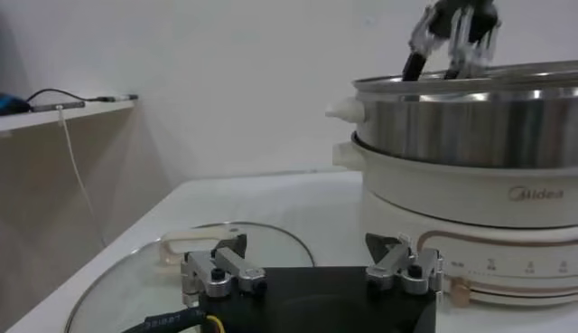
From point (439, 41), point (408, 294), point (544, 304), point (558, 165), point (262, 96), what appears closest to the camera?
point (408, 294)

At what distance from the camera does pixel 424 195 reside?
0.958ft

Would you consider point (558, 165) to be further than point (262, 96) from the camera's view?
No

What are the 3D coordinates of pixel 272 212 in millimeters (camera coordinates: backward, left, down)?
(-543, 36, 78)

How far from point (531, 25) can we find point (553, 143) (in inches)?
20.80

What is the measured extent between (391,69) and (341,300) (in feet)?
1.984

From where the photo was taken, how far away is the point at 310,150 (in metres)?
0.714

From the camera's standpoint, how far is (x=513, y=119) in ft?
0.751

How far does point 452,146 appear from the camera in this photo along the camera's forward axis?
0.843 ft

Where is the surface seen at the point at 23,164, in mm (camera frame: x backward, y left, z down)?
(-785, 719, -14)

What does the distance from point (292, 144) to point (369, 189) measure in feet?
1.210

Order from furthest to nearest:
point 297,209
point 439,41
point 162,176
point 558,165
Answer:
point 162,176 > point 297,209 > point 439,41 > point 558,165

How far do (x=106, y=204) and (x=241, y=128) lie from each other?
44.2 cm

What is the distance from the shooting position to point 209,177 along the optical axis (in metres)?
0.755

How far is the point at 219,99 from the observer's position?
0.696 m

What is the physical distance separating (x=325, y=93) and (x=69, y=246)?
84.6cm

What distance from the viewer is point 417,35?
36.2 centimetres

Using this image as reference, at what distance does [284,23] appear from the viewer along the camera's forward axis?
2.074 feet

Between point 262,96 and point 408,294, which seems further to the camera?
point 262,96

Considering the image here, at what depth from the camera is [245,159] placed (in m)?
0.734

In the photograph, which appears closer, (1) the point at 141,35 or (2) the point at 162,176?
(1) the point at 141,35

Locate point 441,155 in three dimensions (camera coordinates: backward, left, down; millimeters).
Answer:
(-266, -134, -13)

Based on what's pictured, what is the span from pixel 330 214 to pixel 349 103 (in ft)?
0.743
